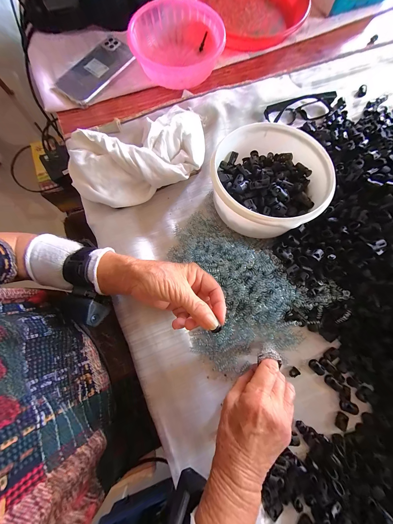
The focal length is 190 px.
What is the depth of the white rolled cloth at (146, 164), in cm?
31.3
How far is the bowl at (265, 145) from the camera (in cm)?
29.1
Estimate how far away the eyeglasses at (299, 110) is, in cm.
35.6
